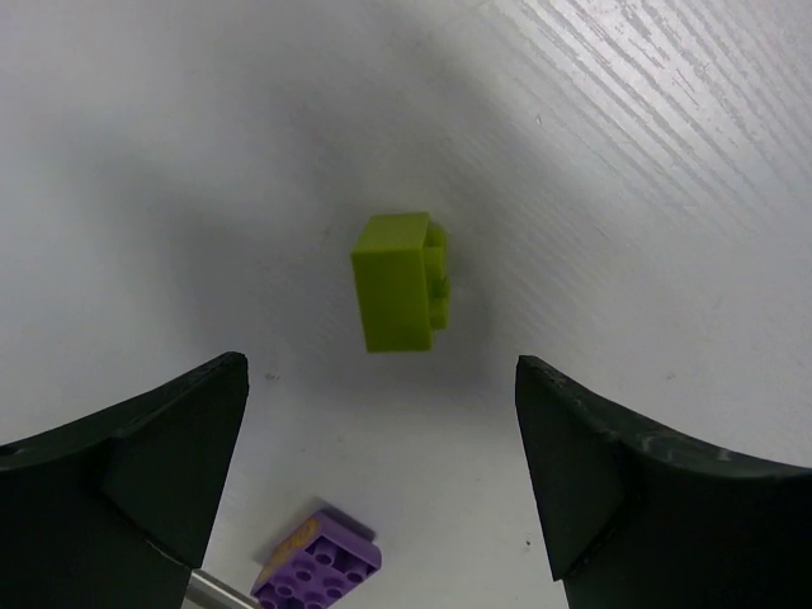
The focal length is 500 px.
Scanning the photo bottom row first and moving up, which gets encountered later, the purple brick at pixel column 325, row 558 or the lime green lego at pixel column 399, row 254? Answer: the lime green lego
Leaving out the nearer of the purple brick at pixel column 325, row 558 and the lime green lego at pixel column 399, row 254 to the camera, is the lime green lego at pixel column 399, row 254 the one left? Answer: no
